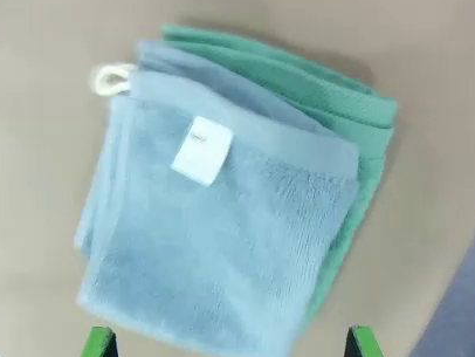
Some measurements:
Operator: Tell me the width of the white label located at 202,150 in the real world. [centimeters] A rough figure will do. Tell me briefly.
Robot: 3 cm, roughly.
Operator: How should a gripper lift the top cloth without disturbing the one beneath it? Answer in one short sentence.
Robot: Pinch only the top cloth by its edge and lift it slowly.
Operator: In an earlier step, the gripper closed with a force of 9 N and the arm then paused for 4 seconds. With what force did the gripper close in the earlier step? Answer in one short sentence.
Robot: The gripper closed with a force of 9 N.
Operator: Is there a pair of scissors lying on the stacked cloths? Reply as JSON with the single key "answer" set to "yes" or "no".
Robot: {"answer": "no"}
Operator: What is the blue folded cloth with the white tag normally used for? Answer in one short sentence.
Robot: It is normally used for washing or drying.
